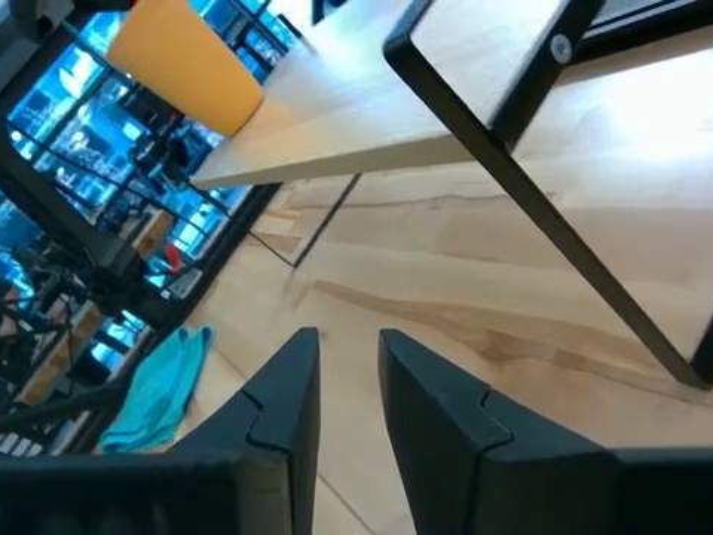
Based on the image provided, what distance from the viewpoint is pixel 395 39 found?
0.117m

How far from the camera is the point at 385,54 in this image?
0.120 meters

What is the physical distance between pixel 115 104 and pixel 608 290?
3.963 meters

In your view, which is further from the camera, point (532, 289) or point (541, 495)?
point (532, 289)

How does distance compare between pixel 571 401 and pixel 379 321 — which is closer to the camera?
pixel 571 401

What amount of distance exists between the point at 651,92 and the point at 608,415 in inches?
8.28

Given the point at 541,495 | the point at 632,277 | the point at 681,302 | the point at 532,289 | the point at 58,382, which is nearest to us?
the point at 541,495

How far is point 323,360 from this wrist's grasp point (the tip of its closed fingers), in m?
0.288

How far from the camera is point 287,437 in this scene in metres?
0.060

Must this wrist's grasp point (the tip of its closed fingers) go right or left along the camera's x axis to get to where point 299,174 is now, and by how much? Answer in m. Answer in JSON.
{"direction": "left", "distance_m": 0.030}

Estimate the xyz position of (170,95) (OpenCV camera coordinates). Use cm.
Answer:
(-16.1, -14.8, 40.2)

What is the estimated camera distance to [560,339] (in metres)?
0.253

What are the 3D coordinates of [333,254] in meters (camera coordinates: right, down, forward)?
(-0.024, -0.013, 0.491)

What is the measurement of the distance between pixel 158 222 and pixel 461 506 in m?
1.707

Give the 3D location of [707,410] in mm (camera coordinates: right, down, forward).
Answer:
(131, 54, 191)

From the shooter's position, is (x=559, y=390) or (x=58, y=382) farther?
(x=58, y=382)

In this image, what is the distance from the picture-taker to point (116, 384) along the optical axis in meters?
0.698

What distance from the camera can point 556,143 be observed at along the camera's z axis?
34.7 centimetres

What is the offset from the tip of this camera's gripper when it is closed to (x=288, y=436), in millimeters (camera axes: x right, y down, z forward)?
(-10, 3, -49)

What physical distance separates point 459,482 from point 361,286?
34.8 cm

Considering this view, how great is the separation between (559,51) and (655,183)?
0.547 ft

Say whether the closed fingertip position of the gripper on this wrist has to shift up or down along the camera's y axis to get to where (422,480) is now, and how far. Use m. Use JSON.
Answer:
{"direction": "down", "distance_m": 0.018}

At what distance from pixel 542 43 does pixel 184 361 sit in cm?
55.0

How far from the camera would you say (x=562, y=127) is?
35.4cm

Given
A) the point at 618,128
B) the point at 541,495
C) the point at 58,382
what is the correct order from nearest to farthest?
the point at 541,495 < the point at 618,128 < the point at 58,382

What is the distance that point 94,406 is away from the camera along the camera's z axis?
676mm

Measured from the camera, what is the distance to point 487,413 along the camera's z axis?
0.231ft
